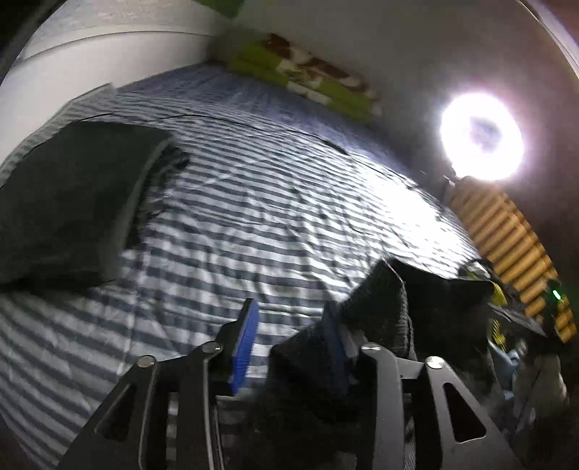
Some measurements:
Looking at this photo, what's the depth of the point at (307, 292)? Use centimeters. Digits only.
=> 24.5
What depth would a depth sensor at the camera report for the point at (371, 145)? Use centimeters. Digits only.
=> 79.6
What's the range from the camera to the point at (427, 210)? Use centimeters. Digits only.
=> 57.3
Depth to the point at (185, 342), please. Use centimeters. Digits only.
=> 16.3
What's the range from the camera to the point at (379, 141)? Use centimeters. Digits only.
=> 91.7
What's the as-the-crow-flies distance from the point at (427, 210) to the point at (131, 372)? Use centimeters. Digits only.
=> 71.1
From where the camera sits, does the point at (278, 297) lie nearer than the point at (131, 372)?
=> No
Estimate the real-world distance between the point at (185, 342) and the point at (379, 141). Use centimeters. Digits only.
=> 107.7
